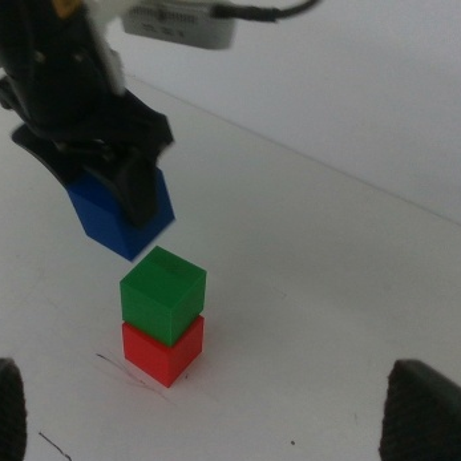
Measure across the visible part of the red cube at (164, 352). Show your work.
Real span ≈ 6.7 cm
Opposite edges: (125, 356), (202, 349)
Span in the image = √((202 - 125)² + (356 - 349)²) = 77 px
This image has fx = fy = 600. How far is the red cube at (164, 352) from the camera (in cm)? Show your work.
Depth = focal length × real span / span in the image = 600 × 6.7 / 77 = 52.2 cm
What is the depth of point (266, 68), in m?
0.718
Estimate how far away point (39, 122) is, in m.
0.333
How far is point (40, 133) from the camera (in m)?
0.340
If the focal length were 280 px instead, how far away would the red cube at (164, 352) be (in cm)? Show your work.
Depth = focal length × real span / span in the image = 280 × 6.7 / 77 = 24.4 cm
